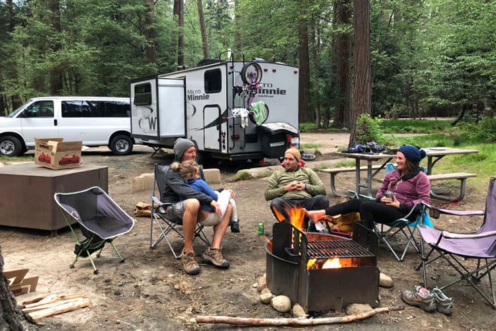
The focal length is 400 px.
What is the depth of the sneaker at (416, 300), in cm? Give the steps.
Opposite edges: (401, 293), (436, 306)
True size across the line of sight ≈ 25.6 cm
Apparent size = √((436 - 401)² + (306 - 293)²) = 37 px
Depth = focal length × true size / apparent size = 400 × 25.6 / 37 = 276.8 cm
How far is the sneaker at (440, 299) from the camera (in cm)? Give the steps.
Opposite edges: (437, 287), (444, 314)
True size across the line of sight ≈ 19.0 cm
Apparent size = √((444 - 437)² + (314 - 287)²) = 28 px
Depth = focal length × true size / apparent size = 400 × 19.0 / 28 = 271.4 cm
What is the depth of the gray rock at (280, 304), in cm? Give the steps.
Opposite edges: (270, 303), (291, 303)
True size across the line of sight ≈ 13.7 cm
Apparent size = 291 - 270 = 21 px
Depth = focal length × true size / apparent size = 400 × 13.7 / 21 = 261.0 cm
